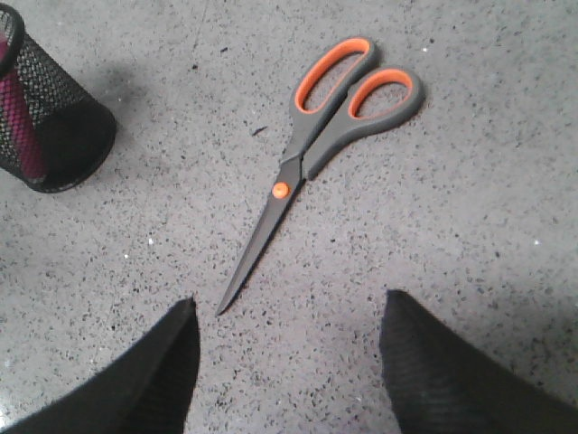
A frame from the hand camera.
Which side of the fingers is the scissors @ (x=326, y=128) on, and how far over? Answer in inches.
From here, 0.9in right.
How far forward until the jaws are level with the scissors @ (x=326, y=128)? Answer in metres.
Roughly 0.174m ahead of the tips.
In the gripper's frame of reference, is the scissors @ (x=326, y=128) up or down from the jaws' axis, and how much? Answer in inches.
Move the gripper 0.8in up.
